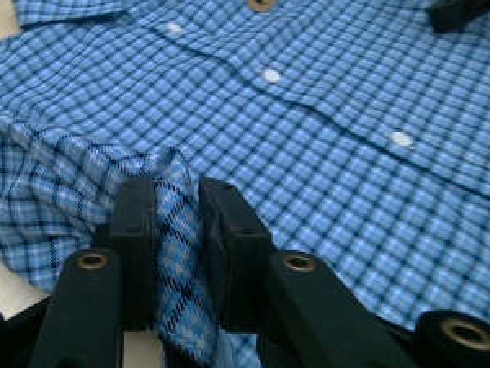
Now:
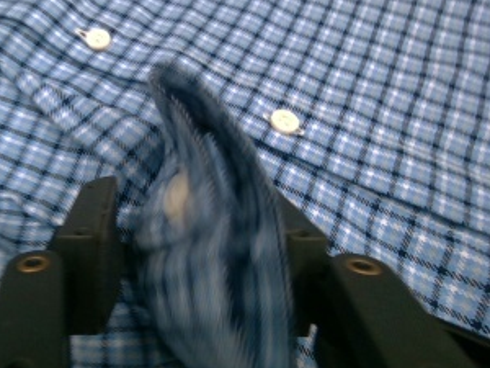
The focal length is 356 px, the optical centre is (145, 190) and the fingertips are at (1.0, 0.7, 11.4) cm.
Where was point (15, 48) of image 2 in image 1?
[218, 74]
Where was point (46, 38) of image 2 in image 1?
[238, 71]
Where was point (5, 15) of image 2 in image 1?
[212, 55]
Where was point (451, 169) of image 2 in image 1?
out of view
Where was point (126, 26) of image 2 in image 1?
[289, 71]
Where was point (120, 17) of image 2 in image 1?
[285, 65]
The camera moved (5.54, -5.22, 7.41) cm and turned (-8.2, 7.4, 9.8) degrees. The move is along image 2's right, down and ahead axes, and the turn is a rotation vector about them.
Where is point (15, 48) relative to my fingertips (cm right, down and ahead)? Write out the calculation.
Match in image 1: (218, 74)
Lens distortion: small
Without the rotation = (218, 74) rotated by (8.2, -7.4, -9.8) degrees = (148, 9)
Disparity in x = 148 - 15 = 133 px
Pixels from centre = 148 - 145 = 3 px
Depth = (focal length * move right - pixels from centre * move ahead) / disparity = (356 * 5.54 - 3 * 7.41) / 133 = (1972.24 - 22.23) / 133 = 1950.01 / 133 = 14.7 cm
Right of the camera = (x - centre x) * depth / focal length = (15 - 145) * 14.7 / 356 = -5.4 cm
Down from the camera = (y - centre y) * depth / focal length = (48 - 190) * 14.7 / 356 = -5.9 cm
Offset = (right, down, depth) - fingertips = (-5.4, -5.9, 14.7) - (1.0, 0.7, 11.4) = (-6.4, -6.6, 3.3) cm
Between the fingers? no
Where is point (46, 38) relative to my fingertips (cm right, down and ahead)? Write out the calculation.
Match in image 1: (238, 71)
Lens distortion: small
Without the rotation = (238, 71) rotated by (8.2, -7.4, -9.8) degrees = (168, 4)
Disparity in x = 168 - 46 = 122 px
Pixels from centre = 168 - 145 = 23 px
Depth = (focal length * move right - pixels from centre * move ahead) / disparity = (356 * 5.54 - 23 * 7.41) / 122 = (1972.24 - 170.43) / 122 = 1801.81 / 122 = 14.8 cm
Right of the camera = (x - centre x) * depth / focal length = (46 - 145) * 14.8 / 356 = -4.1 cm
Down from the camera = (y - centre y) * depth / focal length = (38 - 190) * 14.8 / 356 = -6.3 cm
Offset = (right, down, depth) - fingertips = (-4.1, -6.3, 14.8) - (1.0, 0.7, 11.4) = (-5.1, -7.0, 3.4) cm
Between the fingers? no
